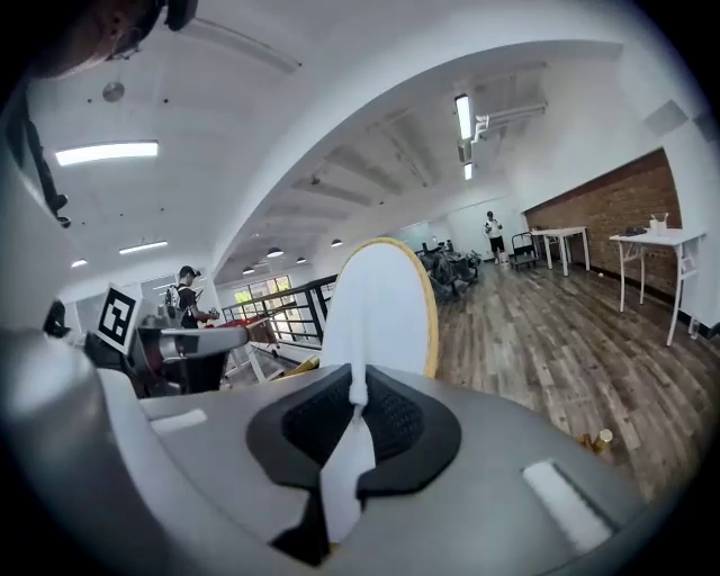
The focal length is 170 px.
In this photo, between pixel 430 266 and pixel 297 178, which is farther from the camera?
pixel 430 266

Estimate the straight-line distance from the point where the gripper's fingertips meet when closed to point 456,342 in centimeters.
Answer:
193.0

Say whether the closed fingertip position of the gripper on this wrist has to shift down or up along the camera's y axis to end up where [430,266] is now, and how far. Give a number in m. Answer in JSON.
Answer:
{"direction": "up", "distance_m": 0.537}

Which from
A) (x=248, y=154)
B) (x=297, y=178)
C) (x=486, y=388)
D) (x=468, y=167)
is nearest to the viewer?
(x=486, y=388)

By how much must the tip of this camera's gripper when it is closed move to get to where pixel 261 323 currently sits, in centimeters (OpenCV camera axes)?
(-109.7, 40.6, 161.6)

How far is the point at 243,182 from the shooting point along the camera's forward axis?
2.091 metres

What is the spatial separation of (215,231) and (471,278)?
6101 millimetres

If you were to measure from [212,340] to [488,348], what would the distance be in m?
1.898

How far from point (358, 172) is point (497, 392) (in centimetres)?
485.0

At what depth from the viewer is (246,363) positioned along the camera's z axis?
87.91 inches

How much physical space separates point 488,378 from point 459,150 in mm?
4015

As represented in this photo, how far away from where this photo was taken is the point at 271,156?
158.1 cm

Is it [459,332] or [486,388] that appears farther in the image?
[459,332]

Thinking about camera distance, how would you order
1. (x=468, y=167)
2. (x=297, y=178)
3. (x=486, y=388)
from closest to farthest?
(x=486, y=388)
(x=297, y=178)
(x=468, y=167)

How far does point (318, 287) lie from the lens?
1.869 m

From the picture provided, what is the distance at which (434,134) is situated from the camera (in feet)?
9.137

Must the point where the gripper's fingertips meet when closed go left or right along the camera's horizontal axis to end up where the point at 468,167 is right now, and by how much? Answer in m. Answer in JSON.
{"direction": "right", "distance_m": 2.808}

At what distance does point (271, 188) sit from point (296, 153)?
0.518m

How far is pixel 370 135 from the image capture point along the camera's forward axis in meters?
2.689

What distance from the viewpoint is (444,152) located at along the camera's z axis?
351.0 centimetres

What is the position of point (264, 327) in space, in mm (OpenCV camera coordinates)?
(-1070, 511, 1732)

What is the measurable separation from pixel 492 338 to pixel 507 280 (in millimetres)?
2257

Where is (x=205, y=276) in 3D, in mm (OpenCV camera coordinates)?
(-4648, -189, 4065)

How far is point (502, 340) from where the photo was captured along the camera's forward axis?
134.4 centimetres

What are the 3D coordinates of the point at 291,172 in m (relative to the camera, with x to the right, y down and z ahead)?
(-0.688, -1.108, 1.475)

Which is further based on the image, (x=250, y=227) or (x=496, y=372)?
(x=250, y=227)

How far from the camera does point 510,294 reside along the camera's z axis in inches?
87.30
